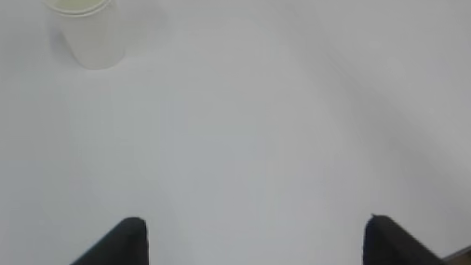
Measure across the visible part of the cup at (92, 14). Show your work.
Real size ≈ 5.8 cm
Opposite edges: (62, 31), (115, 3)
Size in pixels = √((115 - 62)² + (31 - 3)²) = 60 px
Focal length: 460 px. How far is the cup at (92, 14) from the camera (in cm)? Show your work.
Distance from the camera = focal length × real size / size in pixels = 460 × 5.8 / 60 = 44.5 cm
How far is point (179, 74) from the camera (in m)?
0.489
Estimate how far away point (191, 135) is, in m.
0.440
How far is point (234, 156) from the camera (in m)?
0.425
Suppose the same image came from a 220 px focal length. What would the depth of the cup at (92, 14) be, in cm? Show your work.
Distance from the camera = focal length × real size / size in pixels = 220 × 5.8 / 60 = 21.3 cm
